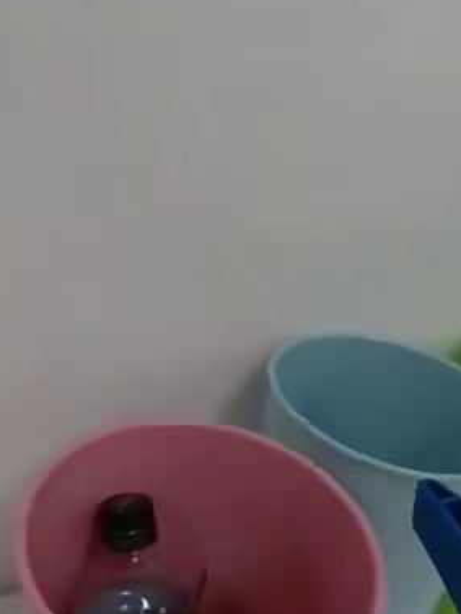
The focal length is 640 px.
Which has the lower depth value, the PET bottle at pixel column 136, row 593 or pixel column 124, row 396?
The PET bottle at pixel column 136, row 593
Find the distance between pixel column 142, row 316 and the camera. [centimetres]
About 42.3 centimetres
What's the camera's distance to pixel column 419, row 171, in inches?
About 18.0 inches
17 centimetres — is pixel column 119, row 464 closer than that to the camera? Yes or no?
No
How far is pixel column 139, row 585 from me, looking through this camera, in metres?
About 0.323 metres
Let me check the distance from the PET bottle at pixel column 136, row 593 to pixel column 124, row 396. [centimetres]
About 15.3 centimetres
